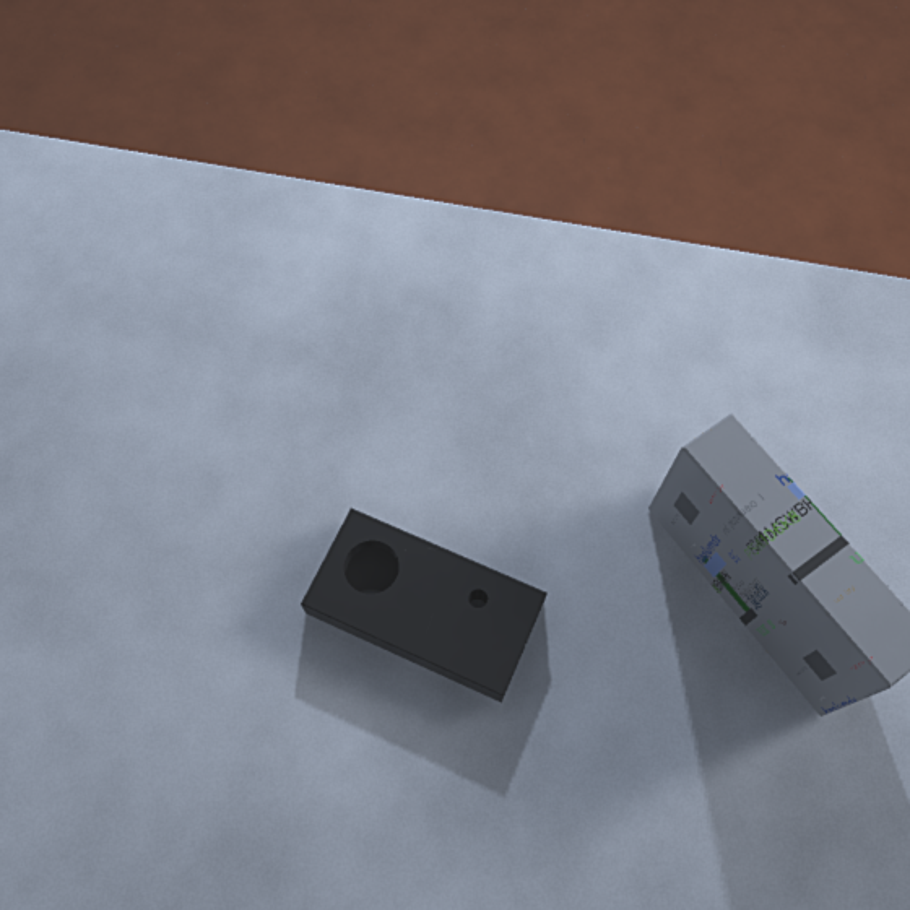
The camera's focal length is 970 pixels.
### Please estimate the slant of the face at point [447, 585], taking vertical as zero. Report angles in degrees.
90 degrees.

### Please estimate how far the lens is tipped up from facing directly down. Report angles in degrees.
23 degrees.

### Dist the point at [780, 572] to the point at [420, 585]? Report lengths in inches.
5 in.

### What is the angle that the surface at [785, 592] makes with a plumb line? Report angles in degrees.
0 degrees.

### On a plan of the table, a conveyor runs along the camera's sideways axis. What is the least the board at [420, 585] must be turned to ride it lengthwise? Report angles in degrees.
24 degrees.

